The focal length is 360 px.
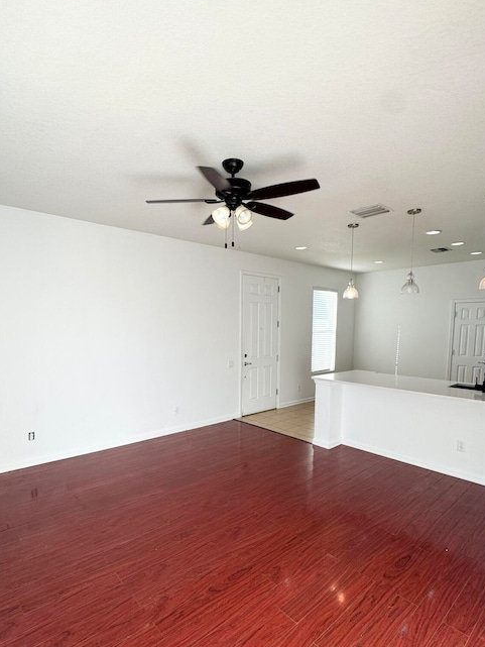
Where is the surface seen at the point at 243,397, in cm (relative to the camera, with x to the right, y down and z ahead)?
(1, 133, 629)

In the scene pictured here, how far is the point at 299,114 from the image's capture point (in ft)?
7.58

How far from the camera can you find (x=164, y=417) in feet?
17.1

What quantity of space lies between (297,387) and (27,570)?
577cm

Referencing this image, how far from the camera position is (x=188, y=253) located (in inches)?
216

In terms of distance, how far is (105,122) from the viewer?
2.36 metres

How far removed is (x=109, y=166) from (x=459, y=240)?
4896 millimetres

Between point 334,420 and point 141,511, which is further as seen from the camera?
point 334,420

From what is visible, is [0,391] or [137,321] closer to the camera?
[0,391]

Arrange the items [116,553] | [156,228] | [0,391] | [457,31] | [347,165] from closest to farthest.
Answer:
[457,31]
[116,553]
[347,165]
[0,391]
[156,228]

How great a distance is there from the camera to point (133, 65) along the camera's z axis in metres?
1.87

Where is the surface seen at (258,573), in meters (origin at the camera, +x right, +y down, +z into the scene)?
(0.11, 1.69, 2.29)

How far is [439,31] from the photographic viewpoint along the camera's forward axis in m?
1.72

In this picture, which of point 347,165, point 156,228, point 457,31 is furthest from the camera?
point 156,228

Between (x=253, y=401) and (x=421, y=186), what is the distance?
4250 mm

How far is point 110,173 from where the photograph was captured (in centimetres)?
309

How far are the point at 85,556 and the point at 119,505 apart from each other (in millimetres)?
749

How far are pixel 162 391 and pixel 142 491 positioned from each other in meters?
1.87

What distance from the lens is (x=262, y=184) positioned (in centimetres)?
344

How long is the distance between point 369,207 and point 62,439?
4.40 meters

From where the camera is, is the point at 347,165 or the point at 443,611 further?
the point at 347,165

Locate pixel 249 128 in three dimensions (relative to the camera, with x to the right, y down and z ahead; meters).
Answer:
(0.04, -1.22, 2.45)

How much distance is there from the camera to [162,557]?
2.43m
